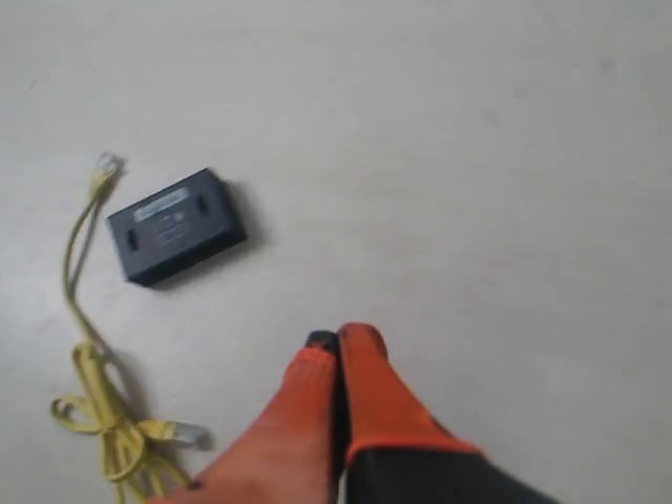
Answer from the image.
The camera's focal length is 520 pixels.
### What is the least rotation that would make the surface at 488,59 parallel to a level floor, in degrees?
0 degrees

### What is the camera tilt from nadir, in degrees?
21 degrees

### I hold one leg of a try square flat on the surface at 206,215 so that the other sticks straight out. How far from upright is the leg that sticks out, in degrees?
2 degrees

